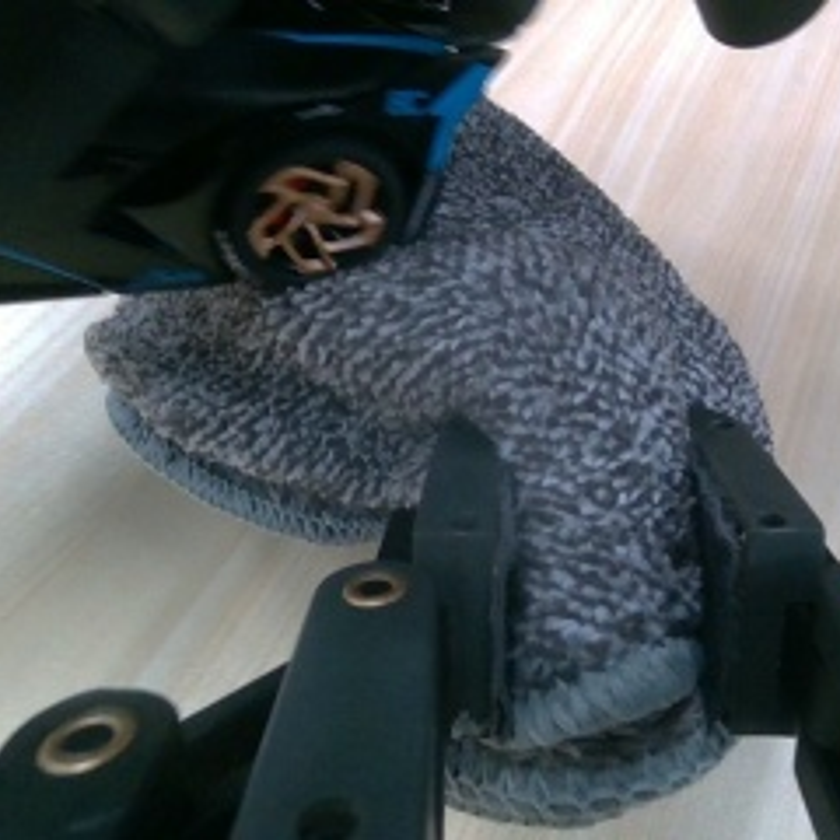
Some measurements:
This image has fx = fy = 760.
Judging by the image, how wide do you think the wheel near [316, 201] is in mm?
22 millimeters
Looking at this photo, what's the depth of the grey knitted cloth near [526, 323] in mm?
90 millimeters
What's the distance between the wheel near [316, 201] and the grey knitted cloth near [526, 323] in mm?
28 millimeters
Please tell me the depth of the wheel near [316, 201] as seen from the camera. I need it in mm.
87 millimeters
